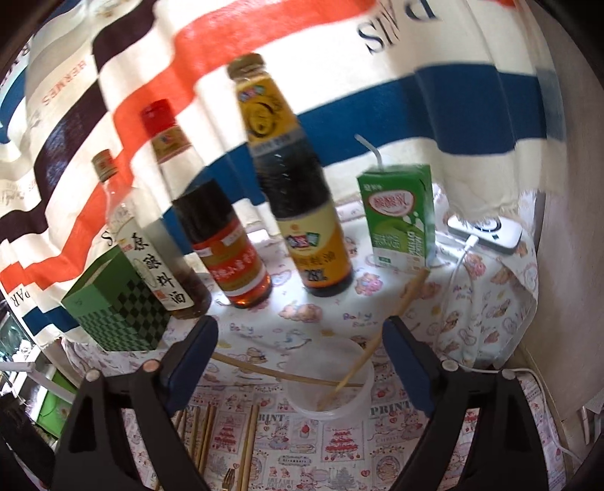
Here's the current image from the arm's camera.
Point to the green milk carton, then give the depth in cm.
(400, 219), 19.9 cm

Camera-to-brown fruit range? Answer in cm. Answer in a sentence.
No brown fruit in view, so I can't say.

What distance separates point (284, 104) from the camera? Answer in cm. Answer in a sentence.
That's 15.4 cm.

